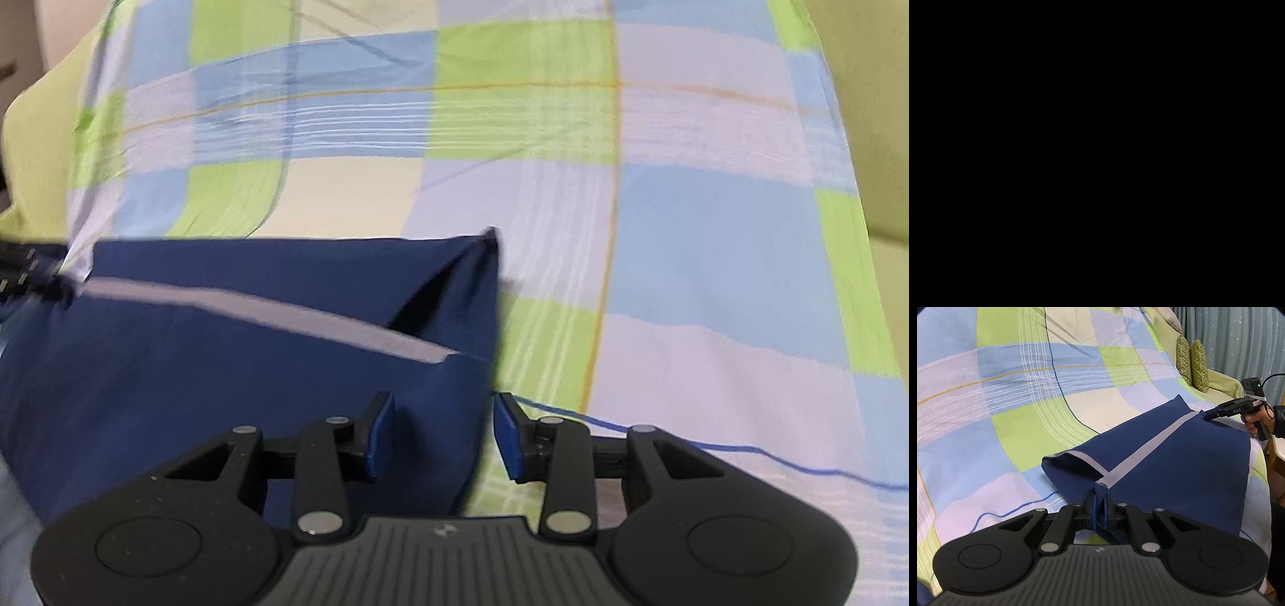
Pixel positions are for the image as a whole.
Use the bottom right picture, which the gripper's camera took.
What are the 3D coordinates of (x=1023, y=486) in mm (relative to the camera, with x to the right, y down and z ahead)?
(-102, 37, 207)

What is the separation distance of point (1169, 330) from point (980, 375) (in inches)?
38.77

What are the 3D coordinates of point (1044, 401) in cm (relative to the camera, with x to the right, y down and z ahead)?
(-12.1, -12.1, 34.2)

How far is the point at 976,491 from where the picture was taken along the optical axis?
0.627 feet

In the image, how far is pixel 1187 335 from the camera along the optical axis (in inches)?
44.93

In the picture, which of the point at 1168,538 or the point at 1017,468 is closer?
the point at 1168,538

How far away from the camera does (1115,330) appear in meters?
0.467

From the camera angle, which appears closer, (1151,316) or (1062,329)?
(1062,329)

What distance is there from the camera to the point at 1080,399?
0.397 m

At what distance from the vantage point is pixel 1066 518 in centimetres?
8.7

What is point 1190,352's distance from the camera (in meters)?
0.896

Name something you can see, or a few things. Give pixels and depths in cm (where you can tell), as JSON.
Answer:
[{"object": "grey-blue curtain", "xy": [1239, 336]}, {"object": "navy blue garment", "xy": [1181, 463]}, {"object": "checked bedsheet", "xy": [1032, 399], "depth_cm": 32.3}, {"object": "grey band", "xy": [1147, 449]}]

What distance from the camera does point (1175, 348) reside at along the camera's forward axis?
867mm

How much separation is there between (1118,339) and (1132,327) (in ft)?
0.419

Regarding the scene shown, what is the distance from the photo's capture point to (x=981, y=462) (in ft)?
0.789

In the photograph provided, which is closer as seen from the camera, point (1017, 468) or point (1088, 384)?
point (1017, 468)

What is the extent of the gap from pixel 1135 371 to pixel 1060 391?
0.953ft

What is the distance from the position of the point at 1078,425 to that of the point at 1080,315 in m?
0.346
